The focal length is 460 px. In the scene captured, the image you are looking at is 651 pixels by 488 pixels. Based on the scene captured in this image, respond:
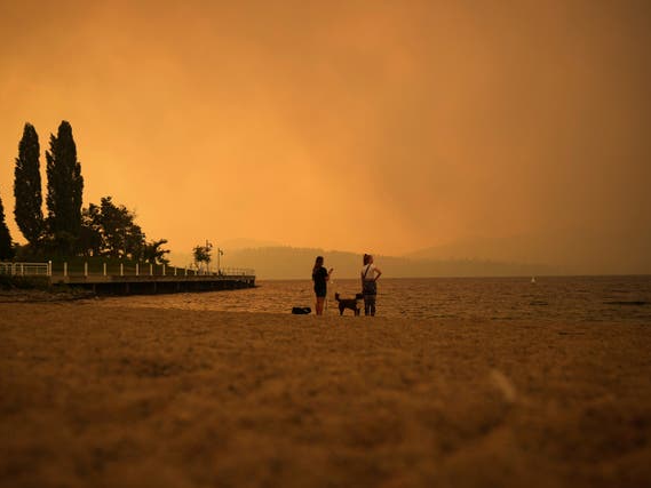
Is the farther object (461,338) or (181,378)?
(461,338)

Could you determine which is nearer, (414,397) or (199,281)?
(414,397)

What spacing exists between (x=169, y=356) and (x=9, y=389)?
1983 mm

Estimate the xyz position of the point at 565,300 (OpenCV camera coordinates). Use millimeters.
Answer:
(21043, 4931, 40775)

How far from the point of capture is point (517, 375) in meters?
5.76

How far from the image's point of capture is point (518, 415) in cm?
409

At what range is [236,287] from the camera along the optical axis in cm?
7330

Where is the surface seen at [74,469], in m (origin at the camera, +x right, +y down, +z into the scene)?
(-1.59, 1.43, 2.84)

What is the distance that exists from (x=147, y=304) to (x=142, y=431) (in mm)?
26605

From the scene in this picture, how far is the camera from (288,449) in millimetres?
3233

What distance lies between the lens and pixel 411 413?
13.2 ft

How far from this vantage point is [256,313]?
1484cm

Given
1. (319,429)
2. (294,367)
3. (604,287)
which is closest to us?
(319,429)

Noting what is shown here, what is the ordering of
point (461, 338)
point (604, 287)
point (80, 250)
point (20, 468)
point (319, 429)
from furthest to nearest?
point (604, 287) > point (80, 250) > point (461, 338) > point (319, 429) > point (20, 468)

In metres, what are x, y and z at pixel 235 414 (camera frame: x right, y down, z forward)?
(-0.78, 1.46, 3.89)

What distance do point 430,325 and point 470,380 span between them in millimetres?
6869

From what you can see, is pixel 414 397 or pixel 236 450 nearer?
pixel 236 450

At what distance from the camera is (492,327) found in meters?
11.8

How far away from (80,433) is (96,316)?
27.2ft

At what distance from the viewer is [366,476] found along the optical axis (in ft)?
9.58

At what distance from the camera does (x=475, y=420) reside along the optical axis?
3.92 meters

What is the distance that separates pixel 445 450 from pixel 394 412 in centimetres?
75

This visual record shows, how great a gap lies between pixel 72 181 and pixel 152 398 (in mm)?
54771
